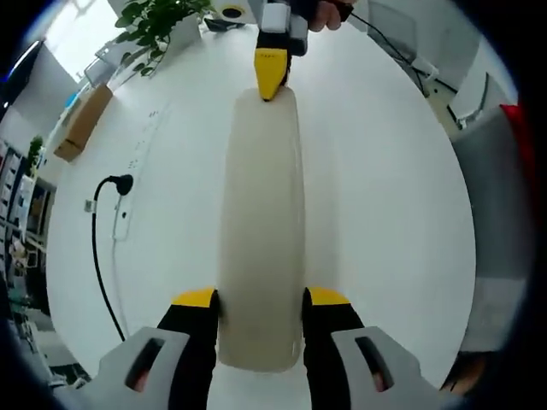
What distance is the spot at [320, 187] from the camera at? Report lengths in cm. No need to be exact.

About 20cm

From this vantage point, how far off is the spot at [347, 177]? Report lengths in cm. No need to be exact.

About 20cm

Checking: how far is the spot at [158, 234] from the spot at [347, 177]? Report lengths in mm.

About 247mm

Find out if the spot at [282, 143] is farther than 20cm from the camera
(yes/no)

No

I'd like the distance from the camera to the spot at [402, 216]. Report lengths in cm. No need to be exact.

About 17cm

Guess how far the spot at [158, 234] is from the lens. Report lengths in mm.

About 204mm

